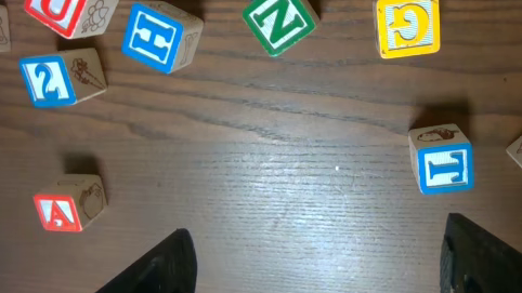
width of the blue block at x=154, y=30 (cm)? Looks like 3.0 centimeters.
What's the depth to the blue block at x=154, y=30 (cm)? Close to 18.9 centimeters.
